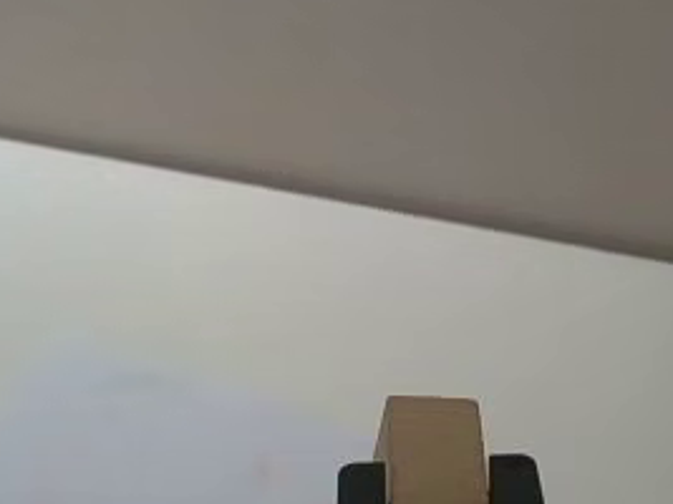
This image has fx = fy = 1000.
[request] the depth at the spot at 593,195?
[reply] 18.8 inches
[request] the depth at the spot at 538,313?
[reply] 17.7 inches
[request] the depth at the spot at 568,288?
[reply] 18.2 inches
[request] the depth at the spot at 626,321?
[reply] 17.5 inches
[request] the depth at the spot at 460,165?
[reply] 19.3 inches
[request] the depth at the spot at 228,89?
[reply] 20.1 inches
